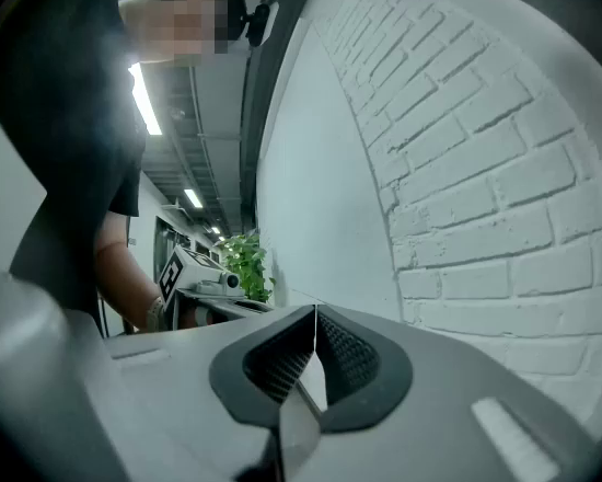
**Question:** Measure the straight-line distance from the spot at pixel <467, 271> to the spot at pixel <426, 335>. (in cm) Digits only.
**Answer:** 24.1

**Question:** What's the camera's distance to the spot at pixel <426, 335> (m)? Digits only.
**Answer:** 0.062

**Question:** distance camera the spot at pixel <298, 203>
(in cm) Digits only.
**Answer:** 87.8

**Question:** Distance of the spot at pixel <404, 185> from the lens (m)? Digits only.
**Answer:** 0.290

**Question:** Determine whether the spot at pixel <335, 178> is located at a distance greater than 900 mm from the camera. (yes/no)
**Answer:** No.

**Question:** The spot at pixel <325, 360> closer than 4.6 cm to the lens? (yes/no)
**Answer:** No.

